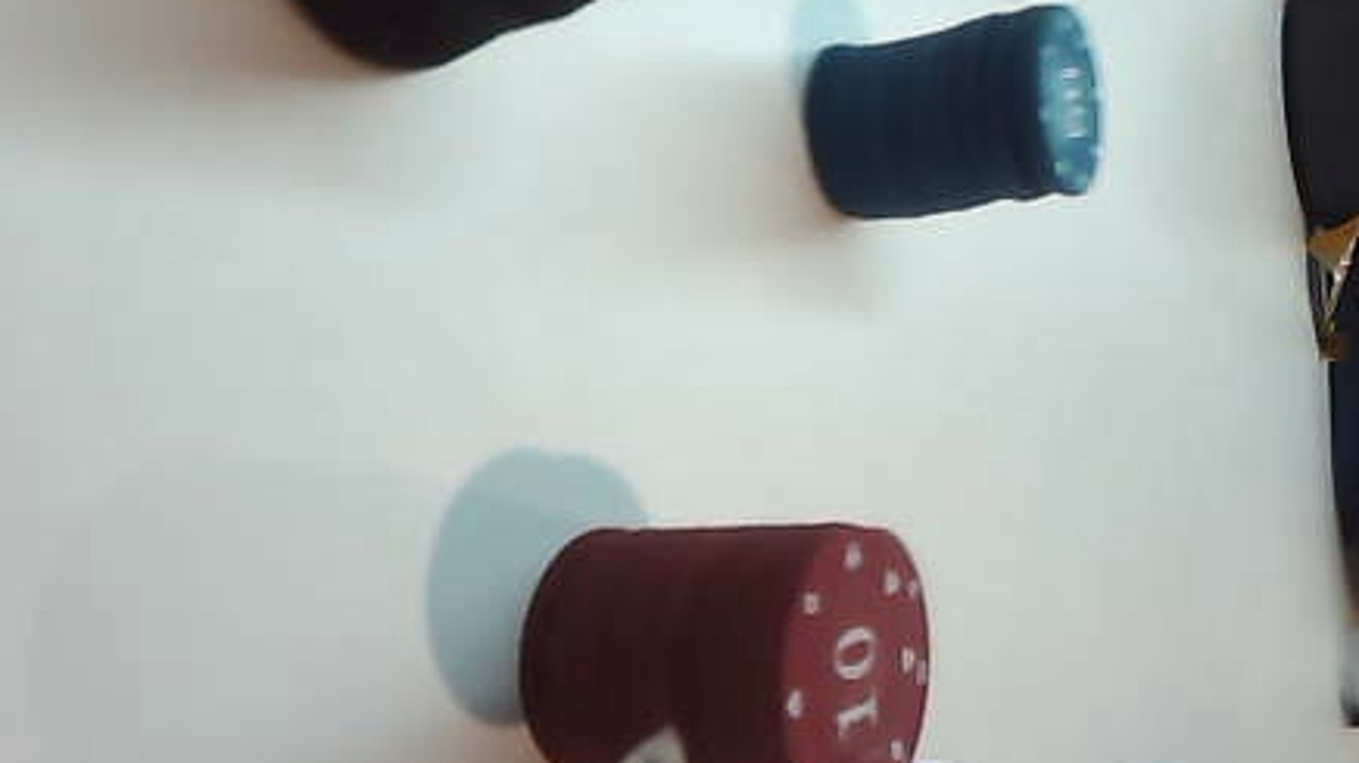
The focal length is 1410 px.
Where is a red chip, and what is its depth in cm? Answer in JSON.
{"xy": [771, 643], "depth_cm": 19.0}
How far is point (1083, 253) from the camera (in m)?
0.463
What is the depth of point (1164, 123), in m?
0.565
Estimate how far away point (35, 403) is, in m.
0.150
